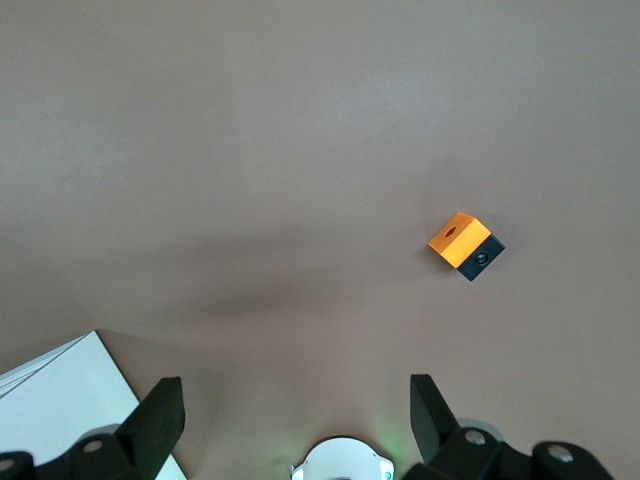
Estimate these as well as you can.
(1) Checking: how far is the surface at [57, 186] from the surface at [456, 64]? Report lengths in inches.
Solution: 25.5
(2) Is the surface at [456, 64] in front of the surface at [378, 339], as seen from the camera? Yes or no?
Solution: yes
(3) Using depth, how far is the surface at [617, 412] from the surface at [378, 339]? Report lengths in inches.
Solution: 17.9
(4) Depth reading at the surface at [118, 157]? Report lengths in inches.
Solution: 23.8
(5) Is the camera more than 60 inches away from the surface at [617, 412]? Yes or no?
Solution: no
